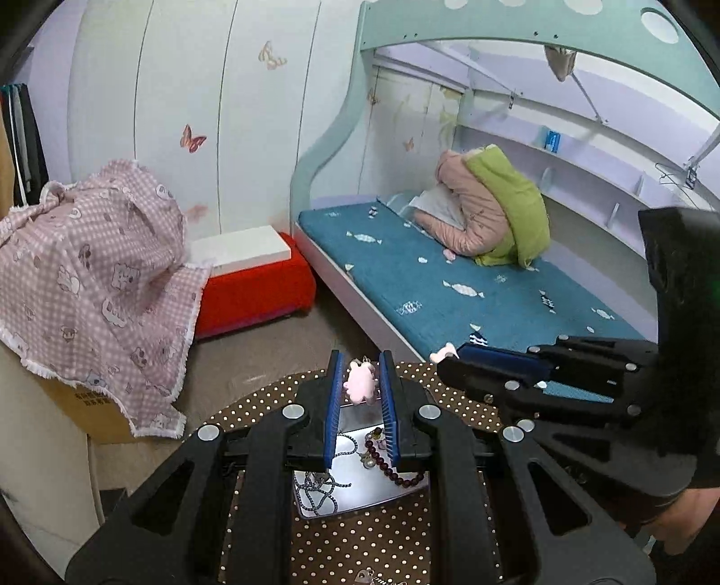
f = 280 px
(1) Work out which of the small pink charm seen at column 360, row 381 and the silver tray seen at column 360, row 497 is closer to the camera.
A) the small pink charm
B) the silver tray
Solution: A
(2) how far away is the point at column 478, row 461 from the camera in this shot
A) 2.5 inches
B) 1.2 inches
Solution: A
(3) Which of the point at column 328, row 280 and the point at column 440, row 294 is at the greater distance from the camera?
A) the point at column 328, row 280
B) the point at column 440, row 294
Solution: A
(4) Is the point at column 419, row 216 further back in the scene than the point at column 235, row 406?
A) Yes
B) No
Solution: A
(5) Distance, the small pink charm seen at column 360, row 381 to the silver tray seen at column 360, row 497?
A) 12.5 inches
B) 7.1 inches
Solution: B
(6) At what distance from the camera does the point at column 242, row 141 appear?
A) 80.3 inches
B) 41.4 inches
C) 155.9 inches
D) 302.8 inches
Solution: B
